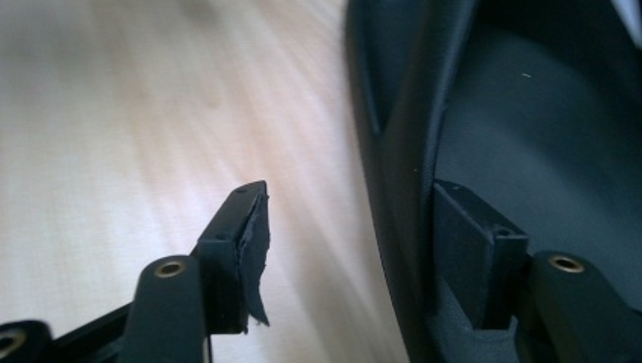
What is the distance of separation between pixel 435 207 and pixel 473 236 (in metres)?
0.019

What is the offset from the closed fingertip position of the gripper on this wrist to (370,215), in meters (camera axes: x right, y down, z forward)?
(0.012, 0.008, 0.027)

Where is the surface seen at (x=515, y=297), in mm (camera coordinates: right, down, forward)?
(41, 24, 68)

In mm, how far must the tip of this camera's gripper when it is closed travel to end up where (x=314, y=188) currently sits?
36

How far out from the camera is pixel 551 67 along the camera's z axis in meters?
0.181

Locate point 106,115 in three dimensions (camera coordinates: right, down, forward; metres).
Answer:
(-0.111, -0.034, 0.171)

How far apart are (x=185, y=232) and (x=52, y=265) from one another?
58 mm

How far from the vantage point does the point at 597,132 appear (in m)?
0.165

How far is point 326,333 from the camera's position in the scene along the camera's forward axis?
0.122 m

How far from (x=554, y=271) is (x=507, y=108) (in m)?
0.136

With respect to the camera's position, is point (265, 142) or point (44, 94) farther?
point (44, 94)

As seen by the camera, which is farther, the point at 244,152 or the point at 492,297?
the point at 244,152

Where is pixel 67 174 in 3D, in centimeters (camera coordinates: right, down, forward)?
(-12.2, -0.3, 15.7)

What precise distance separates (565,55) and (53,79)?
0.285 meters

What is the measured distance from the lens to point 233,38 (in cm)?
18.9

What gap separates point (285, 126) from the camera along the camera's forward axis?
0.161 metres

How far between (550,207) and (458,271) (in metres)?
0.096

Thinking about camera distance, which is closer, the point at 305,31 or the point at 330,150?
the point at 330,150

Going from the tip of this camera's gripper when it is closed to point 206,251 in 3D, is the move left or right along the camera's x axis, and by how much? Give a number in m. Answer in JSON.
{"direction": "left", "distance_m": 0.032}

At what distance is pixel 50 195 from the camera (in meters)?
0.153

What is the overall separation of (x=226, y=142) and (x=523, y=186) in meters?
0.141

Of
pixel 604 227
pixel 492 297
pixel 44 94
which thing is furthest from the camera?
pixel 44 94

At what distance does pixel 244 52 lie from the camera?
18.4cm

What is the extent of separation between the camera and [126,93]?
0.579ft

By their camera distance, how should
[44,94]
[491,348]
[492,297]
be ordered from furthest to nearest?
1. [44,94]
2. [491,348]
3. [492,297]

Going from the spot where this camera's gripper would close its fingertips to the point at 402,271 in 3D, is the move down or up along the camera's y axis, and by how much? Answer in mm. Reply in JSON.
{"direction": "down", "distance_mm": 21}

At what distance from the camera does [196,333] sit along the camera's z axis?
1.92 inches
